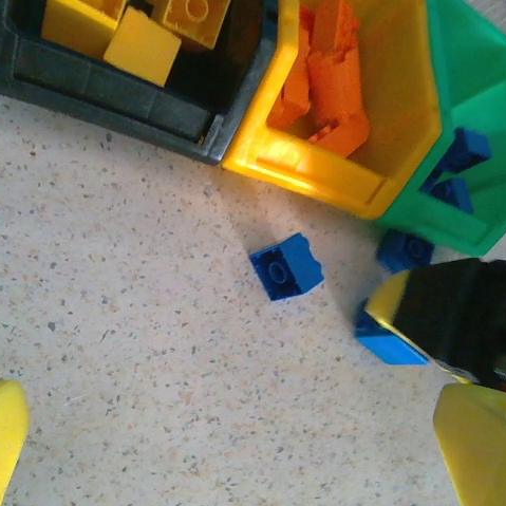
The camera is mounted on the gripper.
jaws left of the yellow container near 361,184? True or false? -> true
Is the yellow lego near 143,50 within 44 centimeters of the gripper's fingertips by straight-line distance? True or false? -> true
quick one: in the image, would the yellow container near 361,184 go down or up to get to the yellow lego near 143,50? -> up
